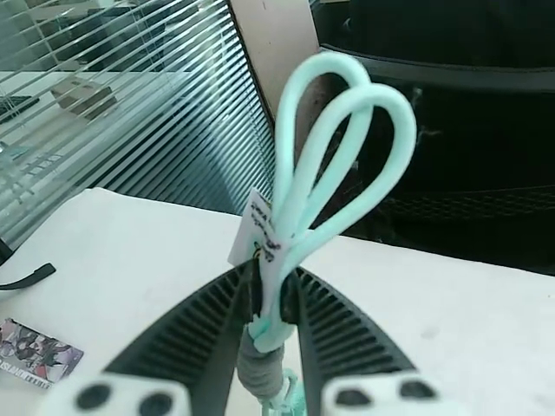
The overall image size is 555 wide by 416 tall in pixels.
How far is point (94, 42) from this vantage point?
810 mm

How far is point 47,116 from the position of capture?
0.74 metres

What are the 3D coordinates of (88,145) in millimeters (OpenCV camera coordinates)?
(-414, -132, 819)

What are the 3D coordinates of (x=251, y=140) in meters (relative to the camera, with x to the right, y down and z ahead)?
(-0.117, -0.229, 1.327)

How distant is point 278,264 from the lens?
0.13 meters

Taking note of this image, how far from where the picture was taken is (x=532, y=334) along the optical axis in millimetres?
369

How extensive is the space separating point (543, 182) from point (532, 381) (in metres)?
0.34

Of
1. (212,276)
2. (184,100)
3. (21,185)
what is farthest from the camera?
(184,100)

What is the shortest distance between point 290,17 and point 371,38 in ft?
2.58

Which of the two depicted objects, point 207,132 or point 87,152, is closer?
point 87,152

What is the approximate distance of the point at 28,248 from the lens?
651 mm

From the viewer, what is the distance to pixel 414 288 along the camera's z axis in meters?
0.43

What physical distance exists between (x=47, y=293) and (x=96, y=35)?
54.2 cm

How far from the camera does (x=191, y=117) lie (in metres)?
1.07

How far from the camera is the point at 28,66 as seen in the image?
0.70m

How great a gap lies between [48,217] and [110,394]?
0.79 meters

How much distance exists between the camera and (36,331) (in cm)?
47.1

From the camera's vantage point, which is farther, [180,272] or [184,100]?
[184,100]

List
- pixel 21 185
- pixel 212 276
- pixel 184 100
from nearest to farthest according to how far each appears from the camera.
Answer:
pixel 212 276
pixel 21 185
pixel 184 100

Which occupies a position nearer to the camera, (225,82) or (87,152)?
(87,152)

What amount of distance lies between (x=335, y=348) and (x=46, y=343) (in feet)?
1.61

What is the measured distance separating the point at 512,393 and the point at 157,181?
867 mm

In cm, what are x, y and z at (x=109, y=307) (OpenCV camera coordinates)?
(-23.3, 13.1, 51.8)
